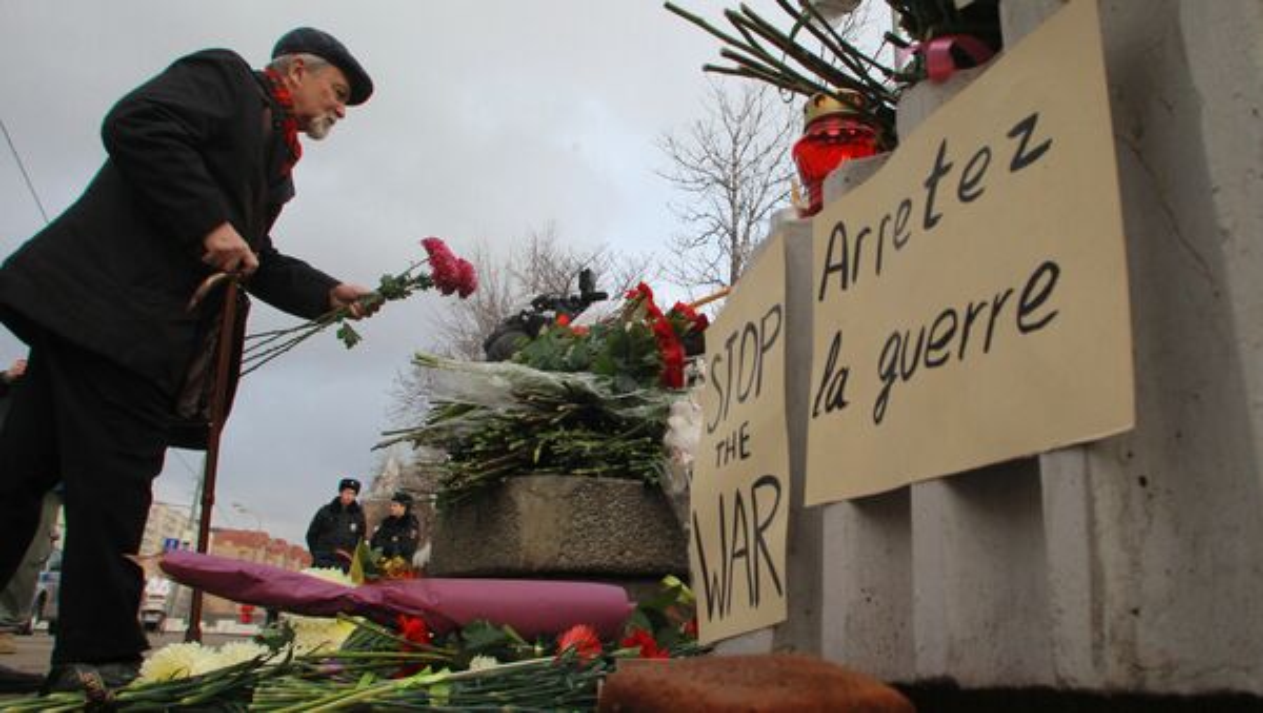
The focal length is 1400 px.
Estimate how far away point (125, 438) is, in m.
2.21
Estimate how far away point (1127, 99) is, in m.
1.38
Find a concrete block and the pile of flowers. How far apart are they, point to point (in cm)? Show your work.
Concrete block: pixel (560, 531), depth ≈ 268.2 cm
Pile of flowers: pixel (563, 402), depth ≈ 283.8 cm
Difference in the image plane ≈ 24.1 cm
Depth difference = 283.8 − 268.2 = 15.6 cm
Distance = √(difference in the image plane² + depth difference²) = √(24.1² + 15.6²) = 28.7 cm
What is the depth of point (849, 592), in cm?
160.1
